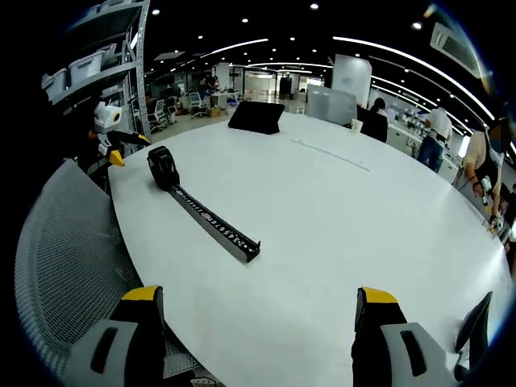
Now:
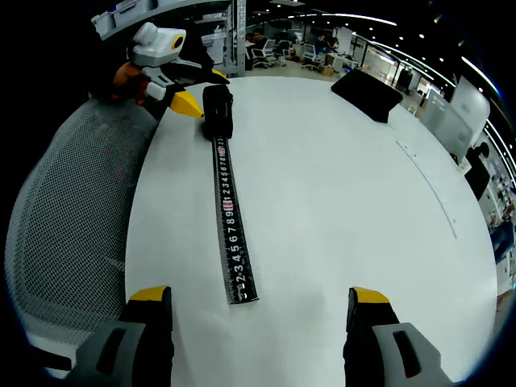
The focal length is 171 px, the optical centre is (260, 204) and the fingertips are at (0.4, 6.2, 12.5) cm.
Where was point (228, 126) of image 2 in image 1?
[176, 178]
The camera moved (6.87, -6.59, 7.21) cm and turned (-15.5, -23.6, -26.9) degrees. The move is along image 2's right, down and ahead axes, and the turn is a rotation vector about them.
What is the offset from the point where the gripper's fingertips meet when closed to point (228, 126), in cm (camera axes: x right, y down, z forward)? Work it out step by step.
Match in image 1: (176, 178)
Lens distortion: too large to triangulate
Estimated depth ≈ 25.0 cm
Right of the camera ≈ -5.2 cm
Down from the camera ≈ -12.4 cm
From the fingertips = (right, down, depth) − fingertips = (-5.2, -12.4, 25.0) − (0.4, 6.2, 12.5) = (-5.6, -18.6, 12.5) cm
If I closed now, would that point be between the fingertips? no
